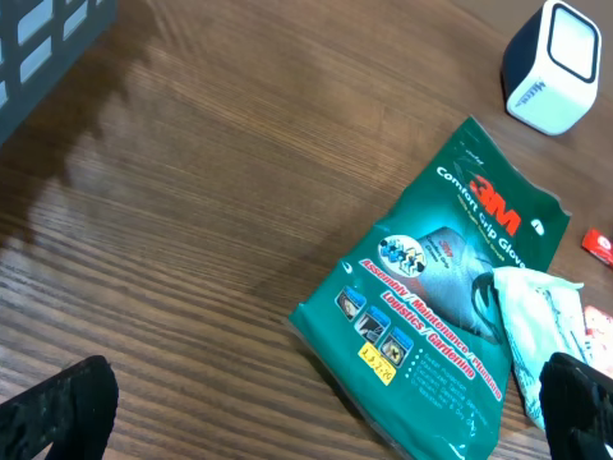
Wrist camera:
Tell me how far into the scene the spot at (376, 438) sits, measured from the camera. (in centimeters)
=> 22.6 centimeters.
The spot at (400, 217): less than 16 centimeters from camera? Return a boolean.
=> False
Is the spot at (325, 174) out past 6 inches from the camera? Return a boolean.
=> True
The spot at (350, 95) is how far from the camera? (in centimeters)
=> 36.8 centimeters.
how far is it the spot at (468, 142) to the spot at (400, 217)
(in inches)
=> 5.8 inches.
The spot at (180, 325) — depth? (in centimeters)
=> 21.9 centimeters.
